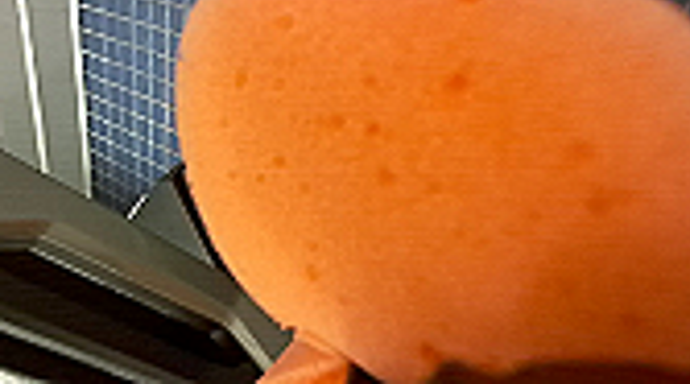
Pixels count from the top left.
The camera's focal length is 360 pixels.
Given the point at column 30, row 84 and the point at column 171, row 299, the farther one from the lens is the point at column 30, row 84.
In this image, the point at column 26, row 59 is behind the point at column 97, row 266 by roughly 0.558 m.
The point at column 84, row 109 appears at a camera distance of 0.915 m.
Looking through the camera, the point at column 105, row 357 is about 0.211 m away.
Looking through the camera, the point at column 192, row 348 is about 0.253 m away.
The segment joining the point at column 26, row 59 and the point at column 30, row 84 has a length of 0.054 m.
